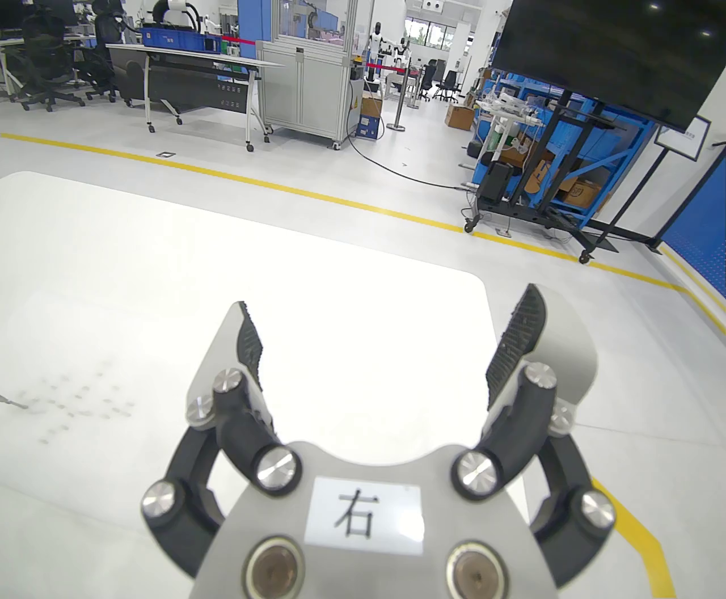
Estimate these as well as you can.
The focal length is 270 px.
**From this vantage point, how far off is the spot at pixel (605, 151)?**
That's 223 cm.

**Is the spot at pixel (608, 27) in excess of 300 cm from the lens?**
no

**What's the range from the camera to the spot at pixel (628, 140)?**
Maybe 213 cm.

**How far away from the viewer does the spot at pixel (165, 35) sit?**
219 cm or so.

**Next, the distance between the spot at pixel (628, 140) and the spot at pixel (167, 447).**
Somewhere around 331 cm.

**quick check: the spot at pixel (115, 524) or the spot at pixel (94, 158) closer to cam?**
The spot at pixel (115, 524), I think.

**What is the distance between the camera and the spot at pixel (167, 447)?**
Close to 23 cm.

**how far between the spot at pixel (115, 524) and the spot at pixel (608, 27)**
Straight line: 258 cm.

